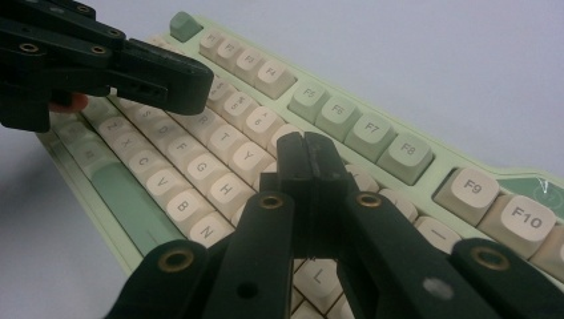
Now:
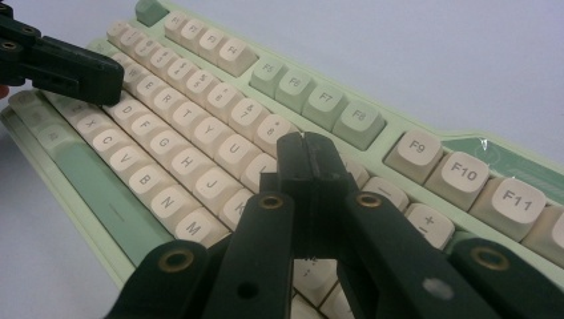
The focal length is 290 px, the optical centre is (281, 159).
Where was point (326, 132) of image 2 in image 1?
[370, 163]
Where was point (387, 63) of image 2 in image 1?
[425, 86]
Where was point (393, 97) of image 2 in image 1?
[432, 123]
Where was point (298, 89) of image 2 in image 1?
[342, 118]
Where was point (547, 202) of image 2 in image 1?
out of view
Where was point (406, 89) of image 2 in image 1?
[446, 115]
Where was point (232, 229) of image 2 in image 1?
hidden
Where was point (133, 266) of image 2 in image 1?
hidden
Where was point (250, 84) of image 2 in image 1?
[289, 108]
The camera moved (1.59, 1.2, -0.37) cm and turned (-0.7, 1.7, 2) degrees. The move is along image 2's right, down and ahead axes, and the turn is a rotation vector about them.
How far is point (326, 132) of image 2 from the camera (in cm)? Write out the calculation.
Same point in image 1: (370, 163)
Lens distortion: small
Without the rotation = (370, 163) rotated by (0.7, -1.7, -2) degrees = (361, 157)
Parallax in x = 361 − 326 = 35 px
Pixels from centre = 361 − 281 = 80 px
Depth = (focal length × move right − pixels from centre × move ahead) / parallax = (290 × 1.59 − 80 × (-0.37)) / 35 = (461.1 − (-29.6)) / 35 = 490.7 / 35 = 14.0 cm
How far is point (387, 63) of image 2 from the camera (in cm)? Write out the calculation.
Same point in image 1: (425, 86)
Lens distortion: small
Without the rotation = (425, 86) rotated by (0.7, -1.7, -2) degrees = (412, 78)
Parallax in x = 412 − 387 = 25 px
Pixels from centre = 412 − 281 = 131 px
Depth = (focal length × move right − pixels from centre × move ahead) / parallax = (290 × 1.59 − 131 × (-0.37)) / 25 = (461.1 − (-48.47)) / 25 = 509.57 / 25 = 20.4 cm
